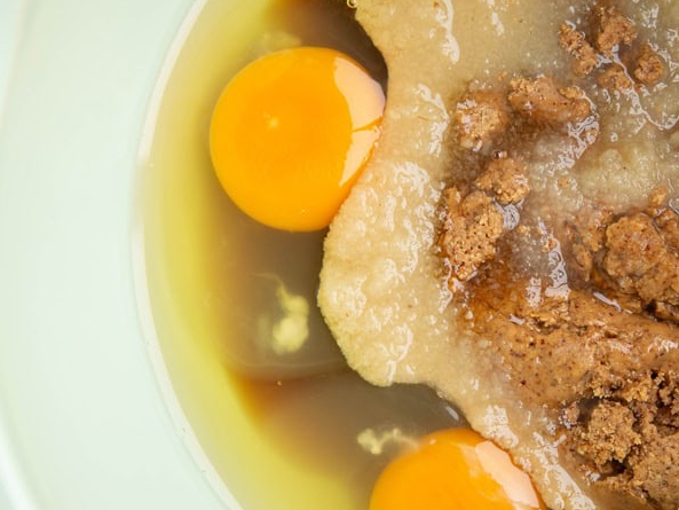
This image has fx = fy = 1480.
### Depth estimate for the raw egg @ x=294, y=135, please.
315 mm.

### Tell me how far into the scene the point at x=269, y=358 sits, measured from the camera.
332 mm.

### What's the camera depth reading for the point at x=623, y=281?
311 mm.

### Give me the direct distance from the raw egg @ x=294, y=135 to the point at x=655, y=103.
77 mm.

### So how far away from us is the point at x=655, y=103 in this picture?
316 mm.

### Give me the range from the camera to the point at x=276, y=331.
331 mm.

### How far is it from the point at x=276, y=331 over to the point at x=269, y=358?
6 mm.

